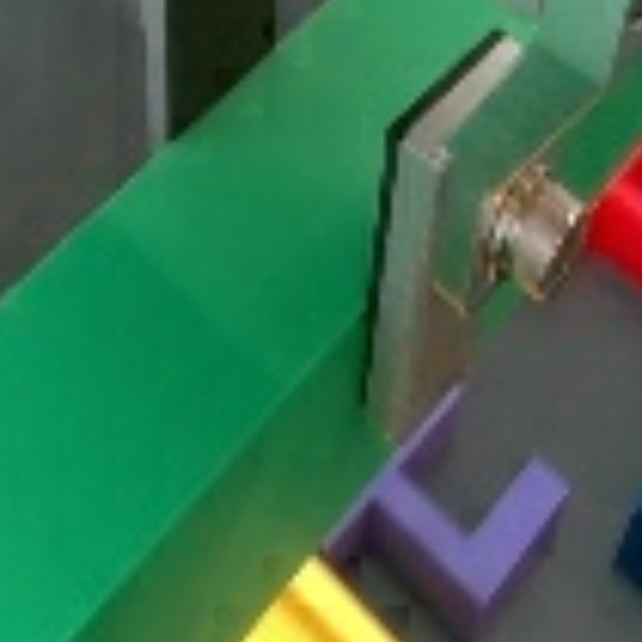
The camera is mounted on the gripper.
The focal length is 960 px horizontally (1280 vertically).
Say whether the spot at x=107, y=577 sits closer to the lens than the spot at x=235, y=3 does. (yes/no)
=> yes
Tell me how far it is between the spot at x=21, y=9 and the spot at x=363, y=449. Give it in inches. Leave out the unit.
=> 14
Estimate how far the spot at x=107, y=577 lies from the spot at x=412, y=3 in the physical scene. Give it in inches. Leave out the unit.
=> 4
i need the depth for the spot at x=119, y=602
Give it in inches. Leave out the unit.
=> 5
